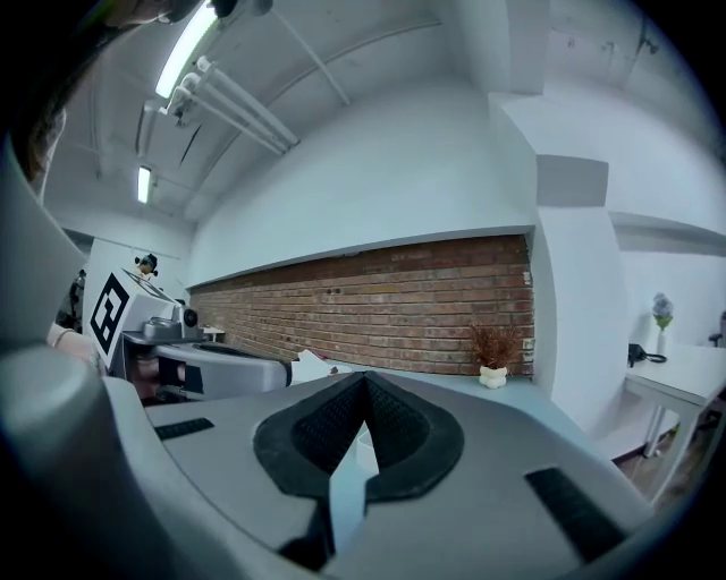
Depth ordering question: the surface at (304, 370) in front of the surface at (276, 273) relative to the camera? True or false?
true
depth of the surface at (259, 197)
Answer in a sentence.
It's about 157.4 cm away.
what is distance of the surface at (328, 395) to the camera
Tell me briefly.
7.6 cm or so.
Straight-line distance, the surface at (314, 235) to the surface at (304, 370)? Tell me briefly.
81.6 cm
Tell me how far into the scene the surface at (343, 170) sits, measured from the camera. Tell me briefly.
Roughly 105.7 cm.
Say which is nearer to the lens: the surface at (435, 341) or the surface at (314, 235). Tell me briefly.
Looks like the surface at (435, 341).
how far is it the surface at (259, 197) to the surface at (328, 395)
Answer in a sentence.
I'd say 215.8 cm.
